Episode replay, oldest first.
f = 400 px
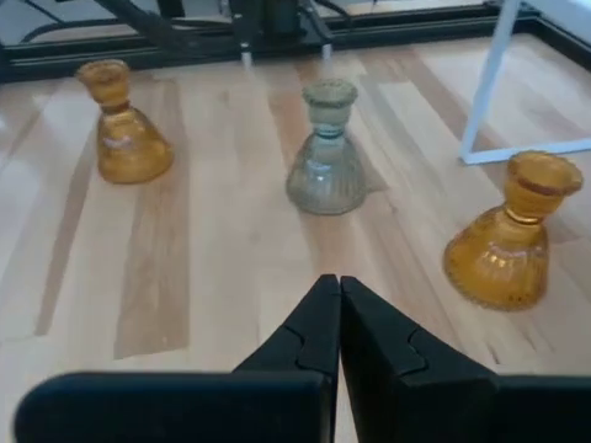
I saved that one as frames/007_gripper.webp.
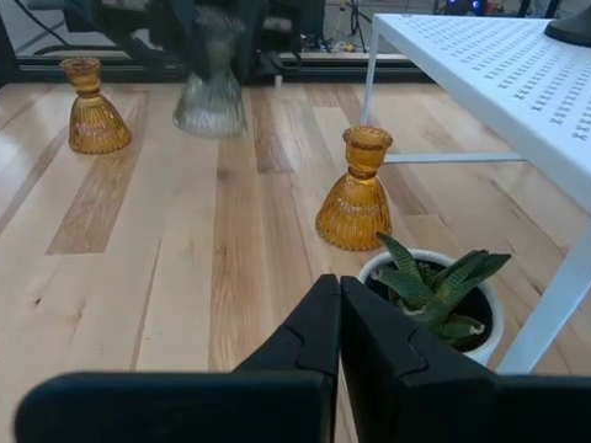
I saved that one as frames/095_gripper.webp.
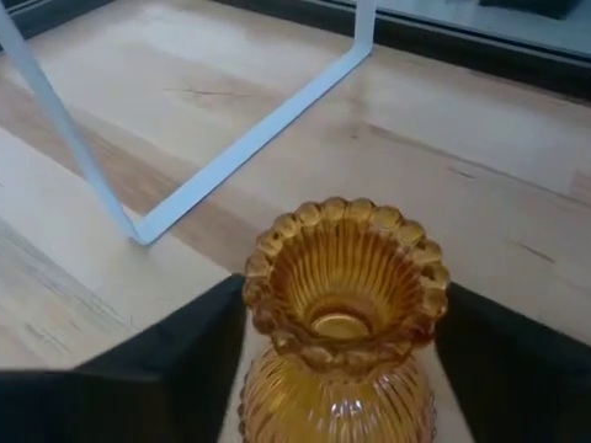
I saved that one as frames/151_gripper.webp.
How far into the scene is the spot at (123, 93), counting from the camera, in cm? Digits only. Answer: 28.6
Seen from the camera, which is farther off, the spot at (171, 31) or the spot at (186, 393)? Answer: spot at (171, 31)
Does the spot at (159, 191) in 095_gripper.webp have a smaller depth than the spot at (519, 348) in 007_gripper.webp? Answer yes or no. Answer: No
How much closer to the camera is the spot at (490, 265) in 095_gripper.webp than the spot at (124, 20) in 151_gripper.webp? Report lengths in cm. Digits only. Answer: 17.5
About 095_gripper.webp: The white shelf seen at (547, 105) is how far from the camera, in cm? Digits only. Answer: 20.2
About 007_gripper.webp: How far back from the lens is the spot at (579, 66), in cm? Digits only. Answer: 49.9
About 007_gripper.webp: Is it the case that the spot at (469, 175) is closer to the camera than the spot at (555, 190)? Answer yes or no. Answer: No
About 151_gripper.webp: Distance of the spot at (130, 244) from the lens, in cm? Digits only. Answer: 19.6
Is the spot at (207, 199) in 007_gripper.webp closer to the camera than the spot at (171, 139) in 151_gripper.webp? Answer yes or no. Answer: No
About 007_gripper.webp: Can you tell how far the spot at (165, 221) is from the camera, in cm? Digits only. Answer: 32.0
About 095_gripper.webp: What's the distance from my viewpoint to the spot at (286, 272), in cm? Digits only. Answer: 31.2
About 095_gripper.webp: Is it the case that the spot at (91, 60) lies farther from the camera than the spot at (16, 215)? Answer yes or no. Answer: Yes
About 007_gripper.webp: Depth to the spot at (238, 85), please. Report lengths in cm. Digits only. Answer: 47.7
